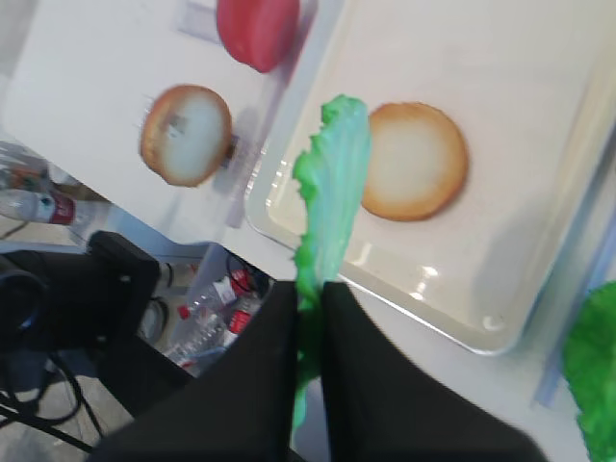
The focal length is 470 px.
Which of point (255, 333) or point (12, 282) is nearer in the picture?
point (255, 333)

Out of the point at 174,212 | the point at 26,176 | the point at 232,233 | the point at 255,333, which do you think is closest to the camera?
the point at 255,333

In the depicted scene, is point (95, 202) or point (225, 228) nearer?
point (225, 228)

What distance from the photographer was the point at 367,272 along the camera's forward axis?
0.399m

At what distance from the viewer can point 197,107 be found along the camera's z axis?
0.423 metres

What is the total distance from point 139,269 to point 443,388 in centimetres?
48.9

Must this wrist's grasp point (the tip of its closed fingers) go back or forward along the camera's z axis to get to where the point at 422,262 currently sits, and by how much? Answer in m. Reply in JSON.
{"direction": "forward", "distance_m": 0.257}

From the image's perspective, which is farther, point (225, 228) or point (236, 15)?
point (225, 228)

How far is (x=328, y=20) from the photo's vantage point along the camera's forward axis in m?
0.437

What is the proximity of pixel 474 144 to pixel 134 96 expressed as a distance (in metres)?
0.396

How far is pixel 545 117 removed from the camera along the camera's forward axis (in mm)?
347

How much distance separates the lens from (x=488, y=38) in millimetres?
372

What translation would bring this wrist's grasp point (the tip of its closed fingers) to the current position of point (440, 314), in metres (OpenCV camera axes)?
(0.101, 0.051, 0.244)

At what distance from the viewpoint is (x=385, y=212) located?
380 millimetres

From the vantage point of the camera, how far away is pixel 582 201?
330mm

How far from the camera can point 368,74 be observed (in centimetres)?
41.9

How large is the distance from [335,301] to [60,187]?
1181 millimetres

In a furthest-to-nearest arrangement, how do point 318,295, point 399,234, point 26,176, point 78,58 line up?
point 26,176, point 78,58, point 399,234, point 318,295

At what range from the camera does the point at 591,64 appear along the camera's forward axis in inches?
13.25

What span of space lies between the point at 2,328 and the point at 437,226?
0.370 m

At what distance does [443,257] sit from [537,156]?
101 mm

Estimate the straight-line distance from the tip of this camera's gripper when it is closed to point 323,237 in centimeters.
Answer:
2.0

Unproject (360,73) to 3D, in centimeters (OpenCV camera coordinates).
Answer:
(4.5, -12.8, 42.3)

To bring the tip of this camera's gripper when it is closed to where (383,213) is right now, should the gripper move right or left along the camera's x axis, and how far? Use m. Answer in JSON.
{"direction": "right", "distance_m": 0.060}

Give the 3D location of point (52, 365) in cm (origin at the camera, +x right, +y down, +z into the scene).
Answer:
(-26.7, 15.4, 49.0)

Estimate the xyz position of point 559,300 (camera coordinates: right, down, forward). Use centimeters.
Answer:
(17.4, 5.9, 33.2)

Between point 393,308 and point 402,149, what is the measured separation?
13.0 cm
